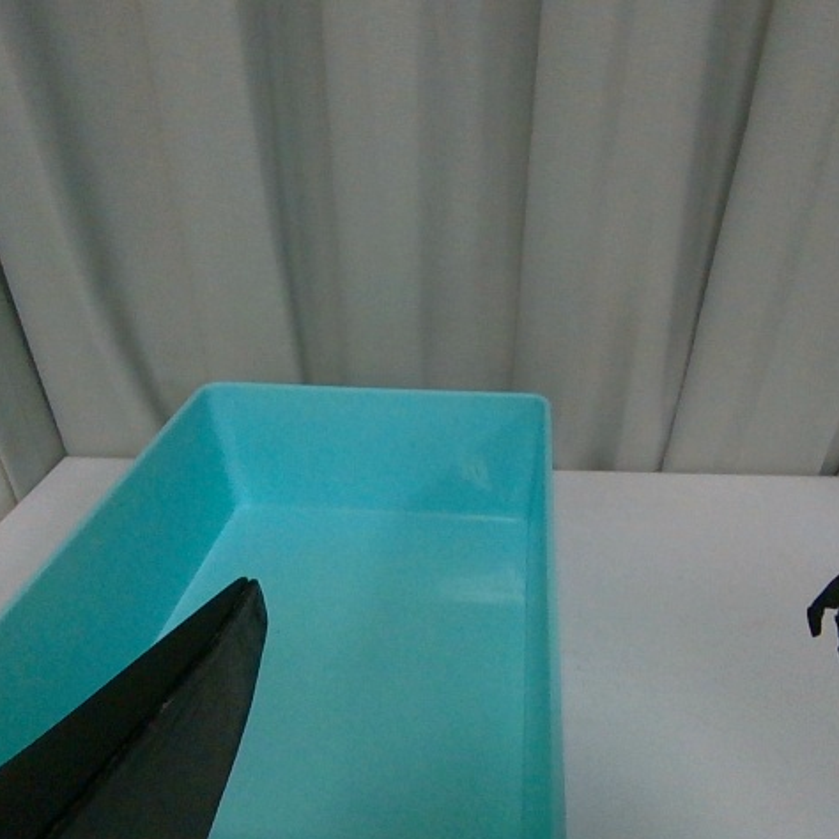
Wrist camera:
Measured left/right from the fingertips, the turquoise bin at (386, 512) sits 73 mm left.
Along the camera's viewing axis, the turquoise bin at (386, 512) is 527 mm out.
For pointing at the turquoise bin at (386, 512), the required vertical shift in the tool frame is down.
